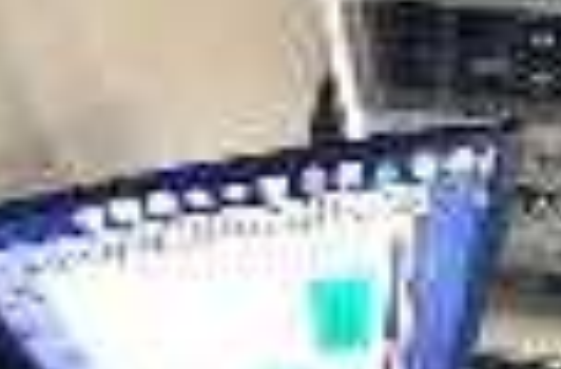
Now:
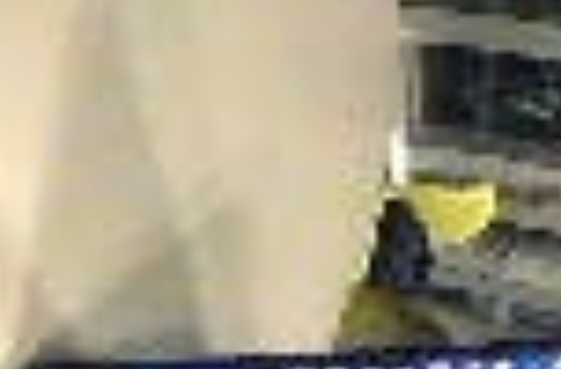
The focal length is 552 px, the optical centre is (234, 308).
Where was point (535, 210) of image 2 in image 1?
hidden
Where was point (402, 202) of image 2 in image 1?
hidden
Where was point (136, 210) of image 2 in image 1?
out of view
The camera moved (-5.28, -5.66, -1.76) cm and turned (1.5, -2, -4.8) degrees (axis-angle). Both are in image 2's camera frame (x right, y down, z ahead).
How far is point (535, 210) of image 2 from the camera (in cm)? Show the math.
In image 1: hidden, so can't triangulate
Depth by eye: about 315.0 cm
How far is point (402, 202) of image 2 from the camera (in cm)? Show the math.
In image 1: hidden, so can't triangulate
Depth by eye: about 193.6 cm
